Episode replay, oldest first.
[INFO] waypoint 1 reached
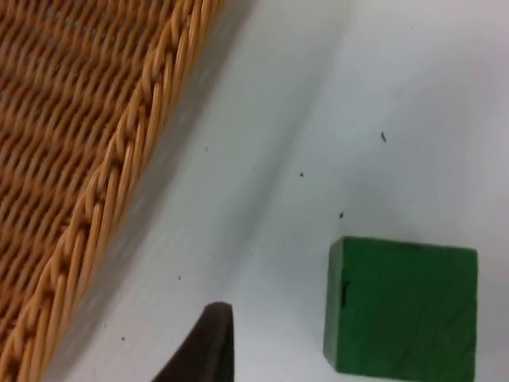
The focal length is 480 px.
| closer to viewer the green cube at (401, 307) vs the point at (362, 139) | the green cube at (401, 307) |
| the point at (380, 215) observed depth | 23.2 cm |
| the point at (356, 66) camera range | 24.6 cm |
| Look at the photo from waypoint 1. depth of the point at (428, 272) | 17.7 cm |
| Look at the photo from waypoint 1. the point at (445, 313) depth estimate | 17.5 cm |
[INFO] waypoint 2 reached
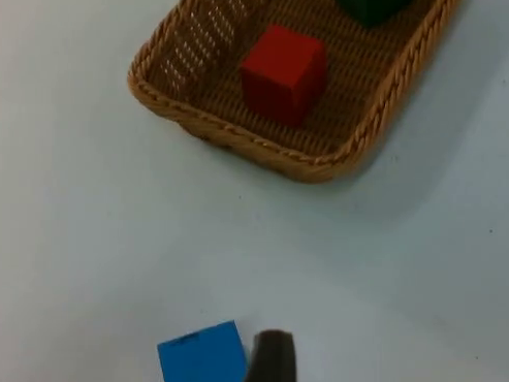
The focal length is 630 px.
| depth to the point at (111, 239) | 48.2 cm |
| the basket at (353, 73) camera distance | 52.7 cm |
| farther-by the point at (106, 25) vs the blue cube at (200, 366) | 22.4 cm |
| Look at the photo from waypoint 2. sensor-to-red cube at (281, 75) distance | 46.6 cm |
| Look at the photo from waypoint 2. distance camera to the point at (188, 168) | 50.8 cm |
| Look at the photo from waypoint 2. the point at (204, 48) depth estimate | 53.2 cm |
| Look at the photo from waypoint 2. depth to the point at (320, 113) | 50.9 cm |
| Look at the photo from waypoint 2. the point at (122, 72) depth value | 56.7 cm |
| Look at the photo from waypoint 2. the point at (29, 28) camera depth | 60.7 cm |
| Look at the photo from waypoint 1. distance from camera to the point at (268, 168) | 23.9 cm |
